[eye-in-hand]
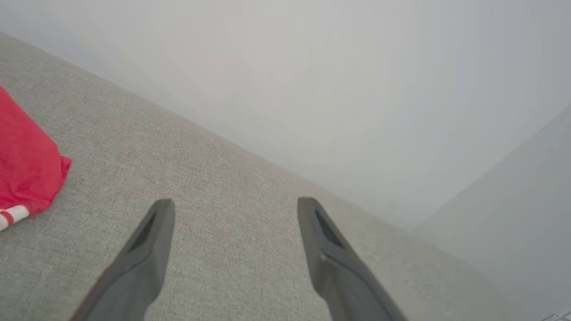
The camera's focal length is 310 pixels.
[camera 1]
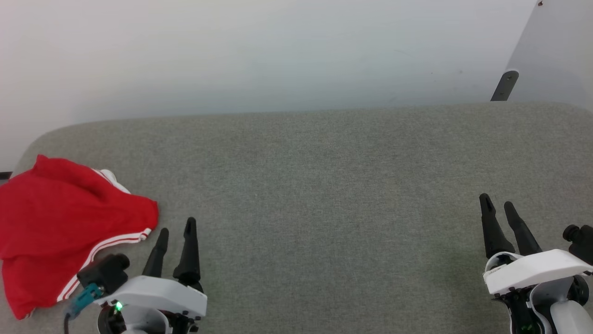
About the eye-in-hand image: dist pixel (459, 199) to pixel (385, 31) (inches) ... 18.9
